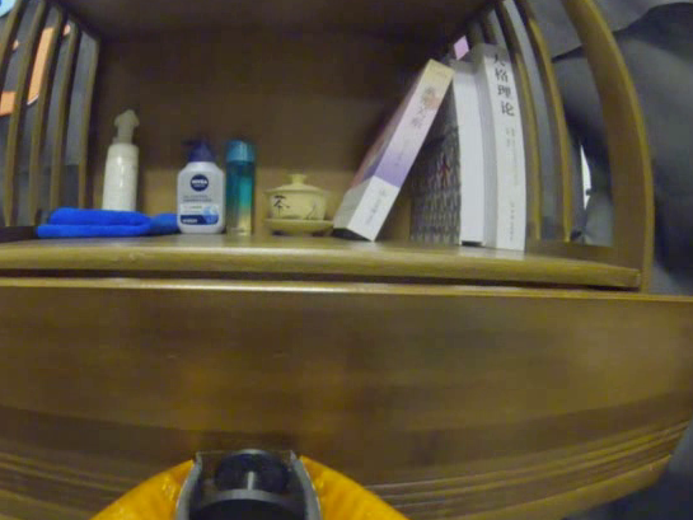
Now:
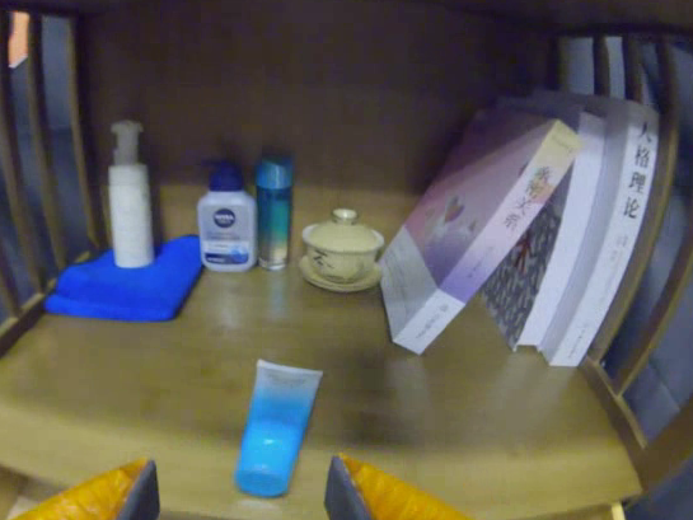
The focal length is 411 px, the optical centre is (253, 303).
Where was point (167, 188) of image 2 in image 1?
[152, 173]
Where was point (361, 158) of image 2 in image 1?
[308, 144]
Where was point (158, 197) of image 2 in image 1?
[144, 178]
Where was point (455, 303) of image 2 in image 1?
[390, 187]
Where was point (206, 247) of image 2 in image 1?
[182, 209]
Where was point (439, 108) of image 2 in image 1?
[365, 105]
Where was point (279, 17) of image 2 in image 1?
[246, 48]
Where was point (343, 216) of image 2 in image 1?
[297, 178]
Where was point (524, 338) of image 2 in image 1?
[465, 233]
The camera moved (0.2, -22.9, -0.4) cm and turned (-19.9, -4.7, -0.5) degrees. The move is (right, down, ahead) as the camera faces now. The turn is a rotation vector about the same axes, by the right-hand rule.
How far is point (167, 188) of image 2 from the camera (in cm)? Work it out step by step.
In image 1: (152, 173)
Lens distortion: too large to triangulate
Estimated depth ≈ 44.8 cm
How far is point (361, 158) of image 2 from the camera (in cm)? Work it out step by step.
In image 1: (308, 144)
Lens distortion: too large to triangulate
Estimated depth ≈ 39.5 cm
